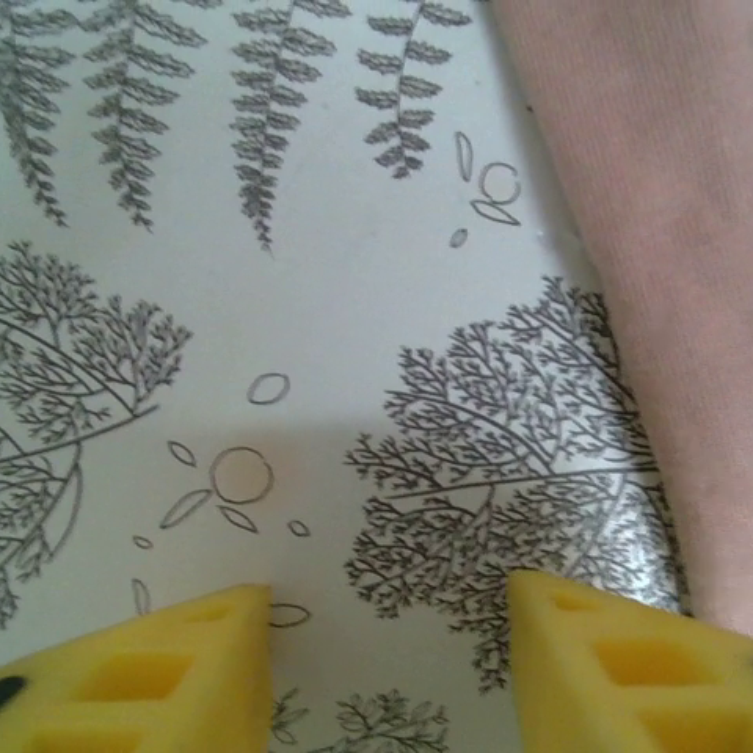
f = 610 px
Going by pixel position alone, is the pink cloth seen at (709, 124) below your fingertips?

no

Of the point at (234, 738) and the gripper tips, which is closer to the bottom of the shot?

the point at (234, 738)

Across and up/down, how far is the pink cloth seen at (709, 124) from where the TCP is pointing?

right: 45 mm / up: 67 mm

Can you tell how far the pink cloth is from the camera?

86 mm

